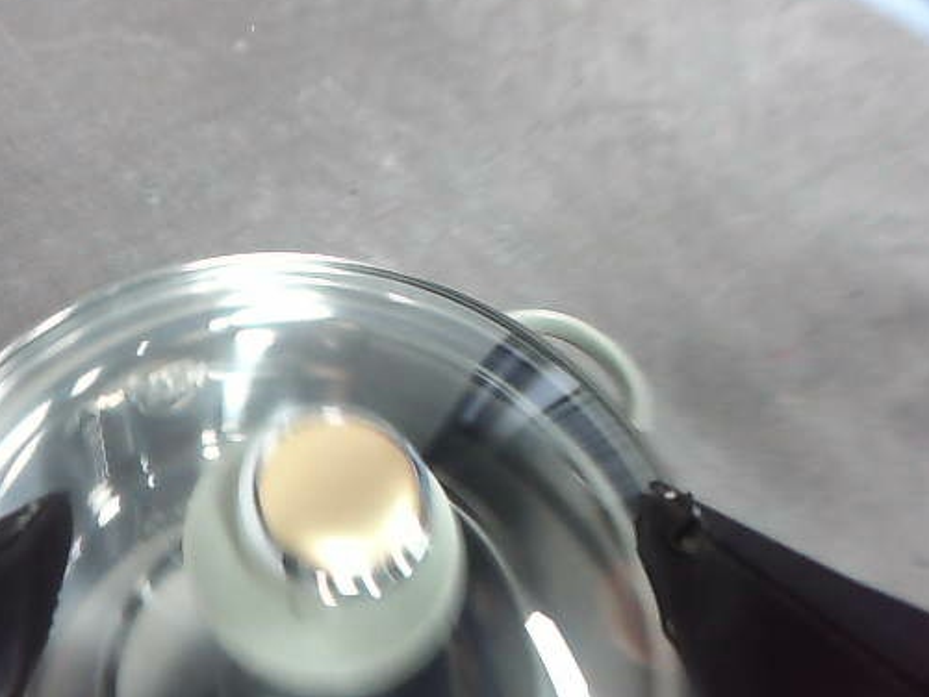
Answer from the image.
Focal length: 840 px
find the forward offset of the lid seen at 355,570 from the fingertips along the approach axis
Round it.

0.04 m.

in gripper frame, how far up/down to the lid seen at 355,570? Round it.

Down 0.04 m.

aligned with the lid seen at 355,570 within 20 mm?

No.

